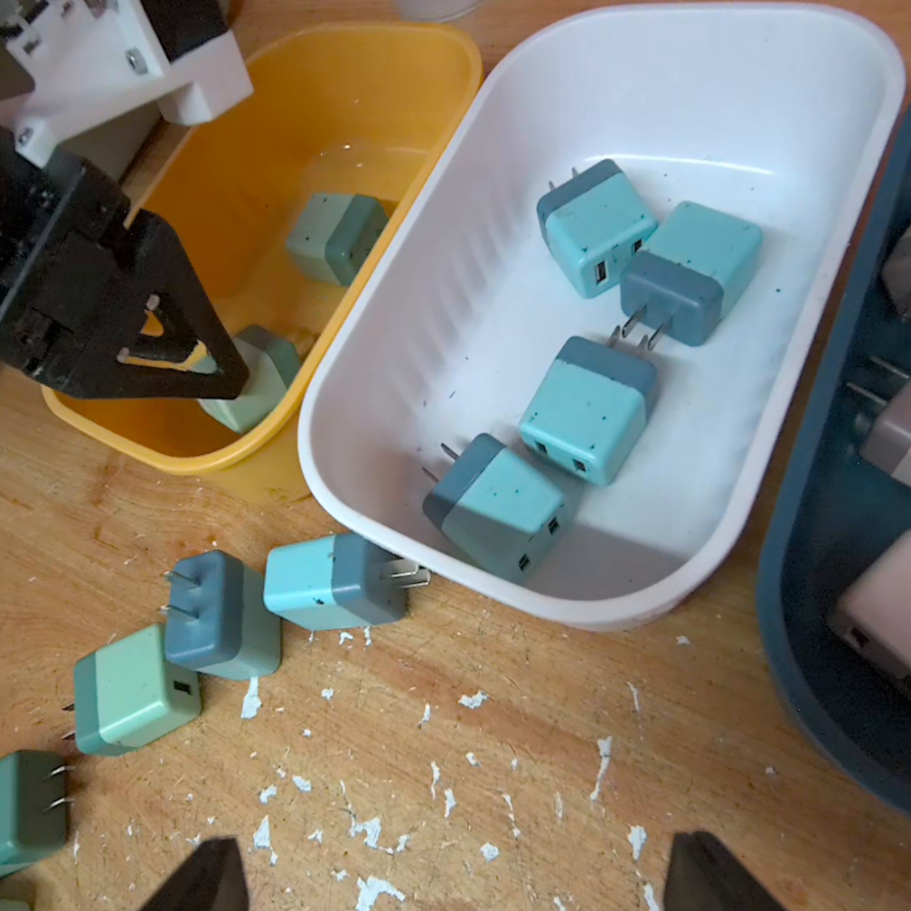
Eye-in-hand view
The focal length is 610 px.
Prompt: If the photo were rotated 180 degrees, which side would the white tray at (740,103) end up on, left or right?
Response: left

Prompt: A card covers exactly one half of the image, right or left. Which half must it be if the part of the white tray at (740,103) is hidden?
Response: right

